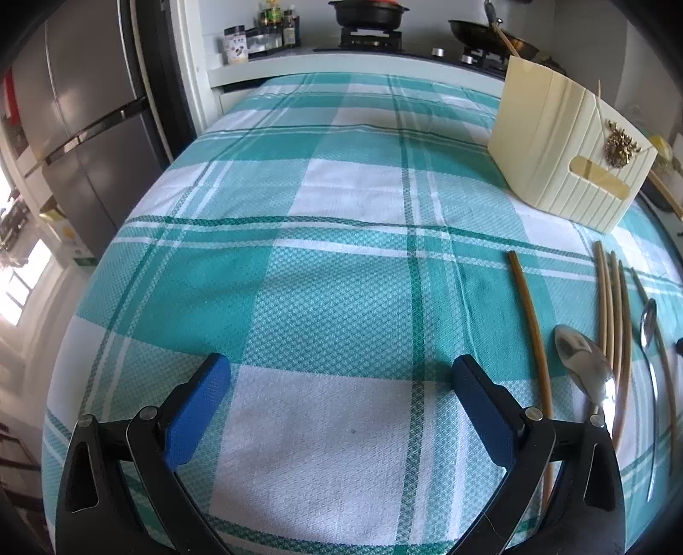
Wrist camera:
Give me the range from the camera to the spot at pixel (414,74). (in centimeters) 43.5 centimeters
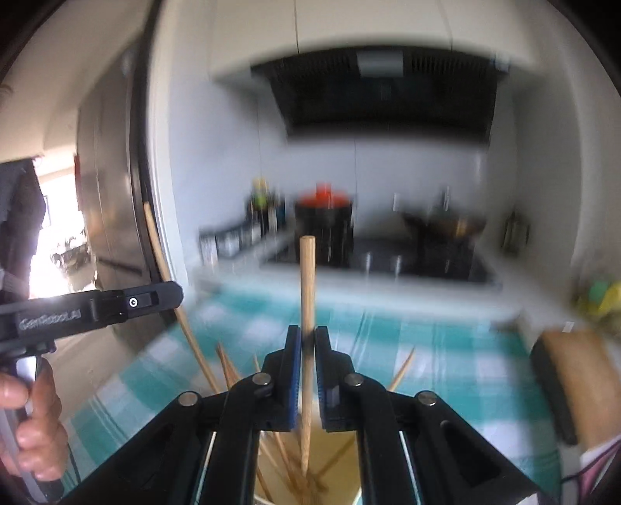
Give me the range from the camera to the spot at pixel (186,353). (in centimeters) 45.4 centimeters
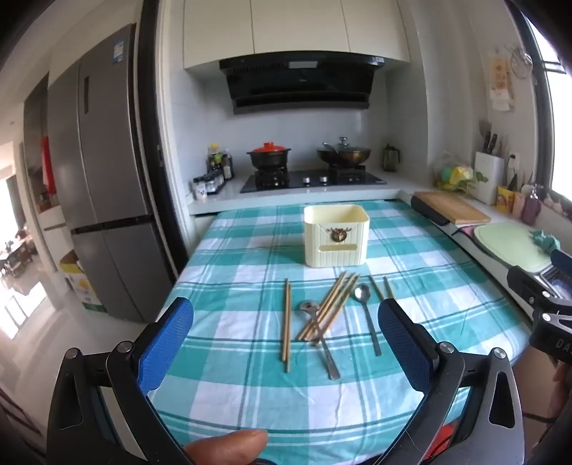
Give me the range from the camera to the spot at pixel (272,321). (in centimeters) 41.4 centimeters
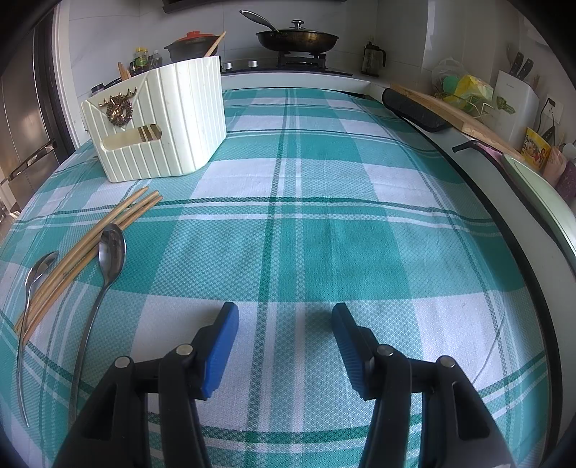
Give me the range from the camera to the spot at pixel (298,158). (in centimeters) 23.5 centimeters
